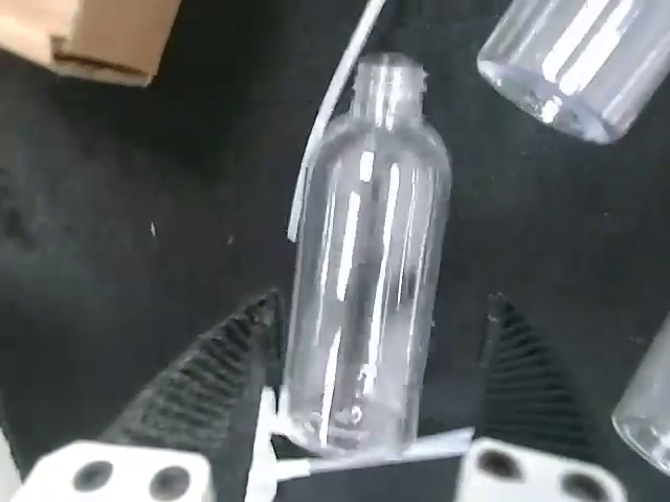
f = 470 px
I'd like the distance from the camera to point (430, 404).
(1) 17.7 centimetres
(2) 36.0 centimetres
1
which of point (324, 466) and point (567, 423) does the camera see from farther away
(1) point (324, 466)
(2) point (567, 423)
1
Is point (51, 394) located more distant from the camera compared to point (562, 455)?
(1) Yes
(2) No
1
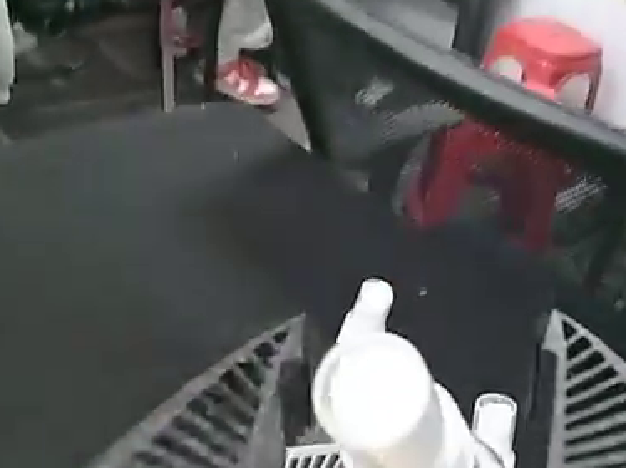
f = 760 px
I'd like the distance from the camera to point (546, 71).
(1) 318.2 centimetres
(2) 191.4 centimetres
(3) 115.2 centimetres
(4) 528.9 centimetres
2
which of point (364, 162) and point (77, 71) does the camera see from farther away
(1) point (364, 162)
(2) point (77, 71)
2
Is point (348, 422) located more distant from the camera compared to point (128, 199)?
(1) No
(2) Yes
1
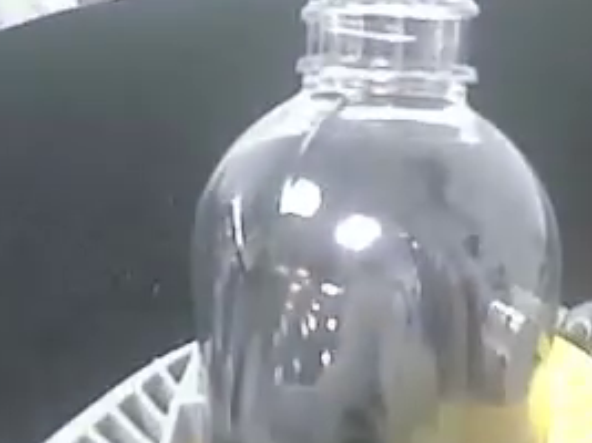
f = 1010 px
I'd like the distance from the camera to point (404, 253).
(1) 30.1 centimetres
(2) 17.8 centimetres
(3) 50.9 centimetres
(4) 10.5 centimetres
4
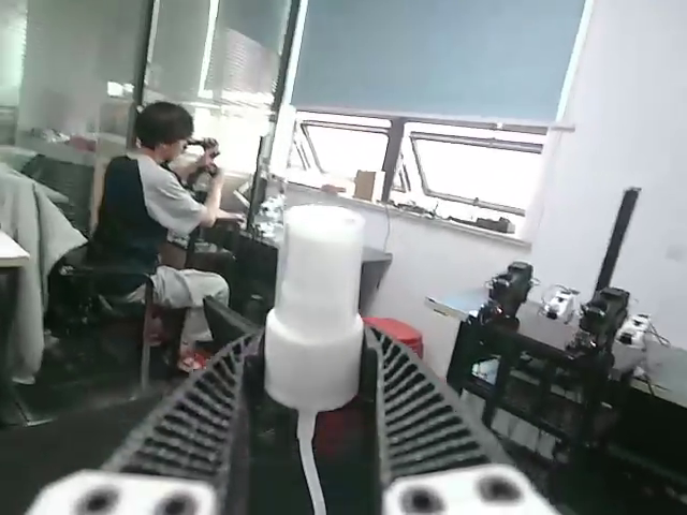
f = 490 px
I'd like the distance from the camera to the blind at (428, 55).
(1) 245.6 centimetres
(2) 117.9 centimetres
1
